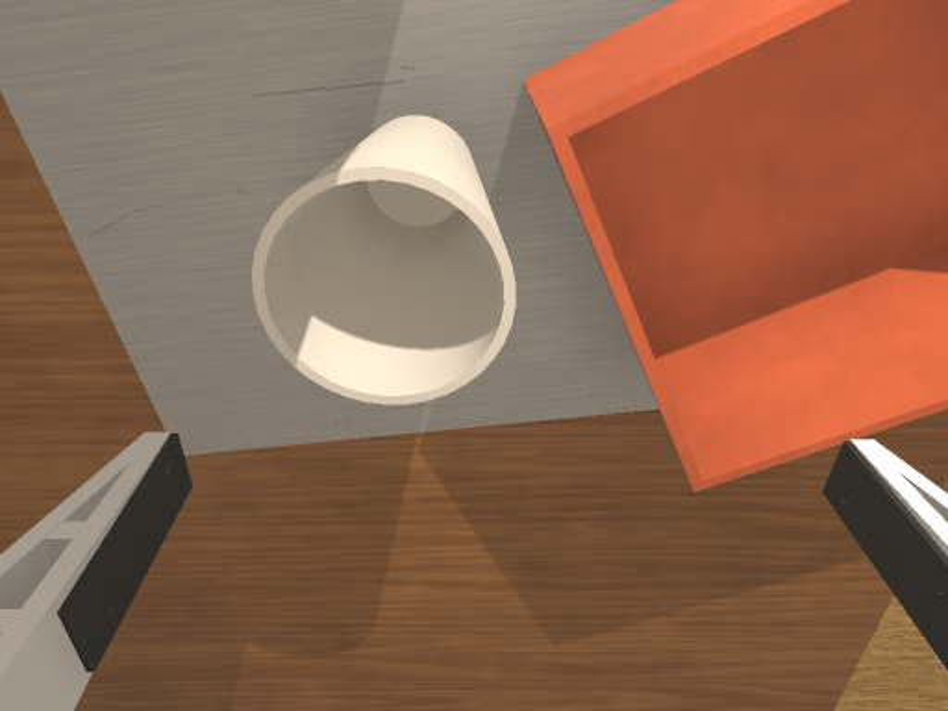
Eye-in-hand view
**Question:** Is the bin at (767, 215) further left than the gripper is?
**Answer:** no

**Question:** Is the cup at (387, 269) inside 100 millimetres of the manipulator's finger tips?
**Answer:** no

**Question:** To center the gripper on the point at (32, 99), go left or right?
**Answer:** left

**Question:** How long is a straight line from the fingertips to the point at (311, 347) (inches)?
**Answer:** 3.5 inches

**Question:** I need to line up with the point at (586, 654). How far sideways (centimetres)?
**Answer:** right: 7.4 centimetres

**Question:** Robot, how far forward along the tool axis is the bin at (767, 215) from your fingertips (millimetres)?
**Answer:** 171 millimetres

